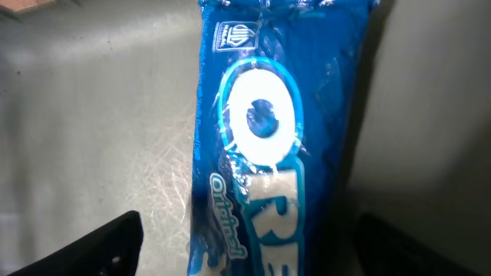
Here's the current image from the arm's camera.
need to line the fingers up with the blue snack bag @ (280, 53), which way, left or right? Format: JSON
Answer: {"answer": "right"}
